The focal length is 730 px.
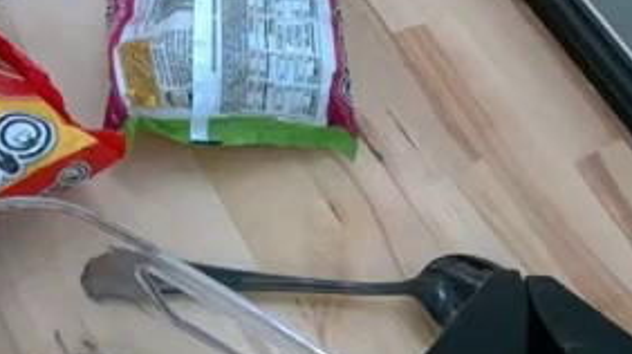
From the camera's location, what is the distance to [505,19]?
0.43m

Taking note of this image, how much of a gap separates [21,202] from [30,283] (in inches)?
1.43

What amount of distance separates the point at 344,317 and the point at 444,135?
116mm

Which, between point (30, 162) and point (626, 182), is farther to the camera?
point (626, 182)

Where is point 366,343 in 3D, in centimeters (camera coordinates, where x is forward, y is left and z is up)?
(32.4, -2.3, -7.4)

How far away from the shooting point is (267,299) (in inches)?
12.95

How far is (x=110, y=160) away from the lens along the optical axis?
0.32 m

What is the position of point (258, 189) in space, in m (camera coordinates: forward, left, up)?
(0.356, 0.025, -0.006)

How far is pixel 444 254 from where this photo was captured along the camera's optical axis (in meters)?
0.35

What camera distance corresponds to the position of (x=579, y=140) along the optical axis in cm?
39.7

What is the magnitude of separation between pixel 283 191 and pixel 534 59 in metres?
0.18

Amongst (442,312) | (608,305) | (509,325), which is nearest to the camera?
(509,325)

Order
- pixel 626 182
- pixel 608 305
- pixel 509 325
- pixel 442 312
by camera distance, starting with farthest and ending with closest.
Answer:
1. pixel 626 182
2. pixel 608 305
3. pixel 442 312
4. pixel 509 325

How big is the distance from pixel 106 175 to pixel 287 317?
0.10m

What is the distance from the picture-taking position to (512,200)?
1.217 feet

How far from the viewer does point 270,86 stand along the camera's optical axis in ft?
1.11

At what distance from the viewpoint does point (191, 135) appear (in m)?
0.34

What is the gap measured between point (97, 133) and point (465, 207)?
0.17 meters

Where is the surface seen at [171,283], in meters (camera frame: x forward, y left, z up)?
(0.326, 0.059, -0.045)

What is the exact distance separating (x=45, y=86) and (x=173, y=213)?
0.07m

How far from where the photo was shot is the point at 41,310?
317mm

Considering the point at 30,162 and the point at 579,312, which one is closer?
the point at 579,312

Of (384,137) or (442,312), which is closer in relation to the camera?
(442,312)
